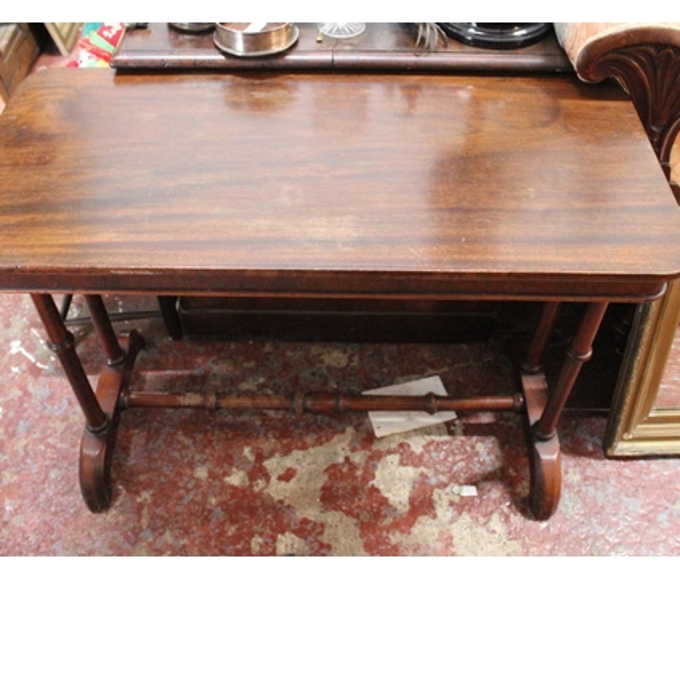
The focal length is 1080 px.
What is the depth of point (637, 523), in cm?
178.9
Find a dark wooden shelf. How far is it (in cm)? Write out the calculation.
Position in the image: (335, 52)
Endpoints: (121, 48), (566, 58)
Apparent span = √((566 - 121)² + (58 - 48)²) = 445 px
Actual span ≈ 67.8 cm
Depth = focal length × actual span / apparent span = 1080 × 67.8 / 445 = 164.5 cm
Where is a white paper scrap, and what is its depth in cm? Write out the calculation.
Position in the image: (408, 416)
Endpoints: (371, 420), (446, 393)
Apparent span = √((446 - 371)² + (420 - 393)²) = 80 px
Actual span ≈ 14.3 cm
Depth = focal length × actual span / apparent span = 1080 × 14.3 / 80 = 193.1 cm
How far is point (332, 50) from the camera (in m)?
1.649
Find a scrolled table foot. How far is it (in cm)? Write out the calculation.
Position in the image: (108, 433)
Endpoints: (89, 509), (130, 332)
Apparent span = √((130 - 89)² + (509 - 332)²) = 182 px
Actual span ≈ 30.3 cm
Depth = focal length × actual span / apparent span = 1080 × 30.3 / 182 = 179.8 cm
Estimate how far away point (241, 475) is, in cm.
185.9
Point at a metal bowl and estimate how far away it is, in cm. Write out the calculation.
Position in the image: (255, 37)
Endpoints: (214, 39), (299, 34)
Apparent span = √((299 - 214)² + (39 - 34)²) = 85 px
Actual span ≈ 12.8 cm
Depth = focal length × actual span / apparent span = 1080 × 12.8 / 85 = 162.6 cm
